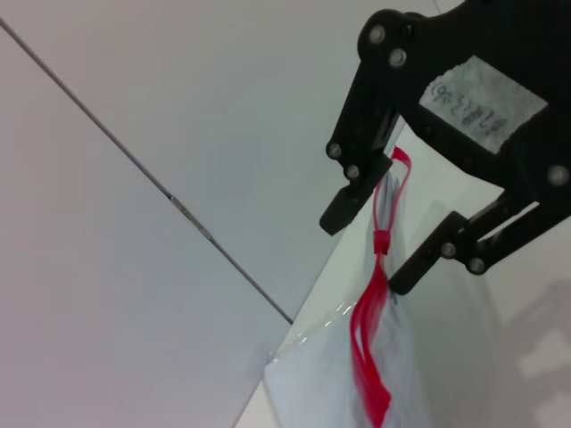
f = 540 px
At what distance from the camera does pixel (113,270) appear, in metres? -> 0.34
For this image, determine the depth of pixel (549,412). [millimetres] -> 311
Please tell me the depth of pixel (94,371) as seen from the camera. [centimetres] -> 34
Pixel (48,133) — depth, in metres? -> 0.31
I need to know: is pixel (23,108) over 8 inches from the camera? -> Yes
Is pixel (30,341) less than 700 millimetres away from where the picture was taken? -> Yes
